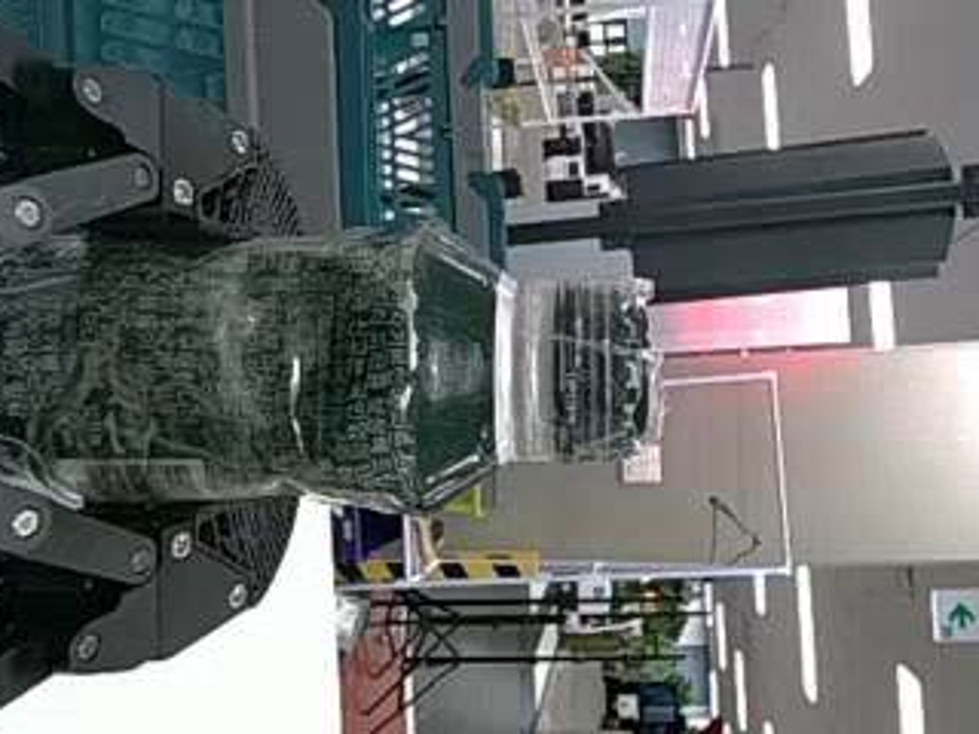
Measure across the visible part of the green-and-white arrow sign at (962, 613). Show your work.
Actual size ≈ 23.6 cm
Edges: (962, 588), (962, 643)
Apparent size = 643 − 588 = 55 px
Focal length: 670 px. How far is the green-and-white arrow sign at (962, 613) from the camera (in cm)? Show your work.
Distance = focal length × actual size ÷ apparent size = 670 × 23.6 ÷ 55 = 287.5 cm
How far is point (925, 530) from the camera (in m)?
2.055
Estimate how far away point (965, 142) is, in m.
2.945
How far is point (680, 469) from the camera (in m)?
2.184
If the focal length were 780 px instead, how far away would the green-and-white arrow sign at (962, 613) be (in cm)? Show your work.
Distance = focal length × actual size ÷ apparent size = 780 × 23.6 ÷ 55 = 334.7 cm
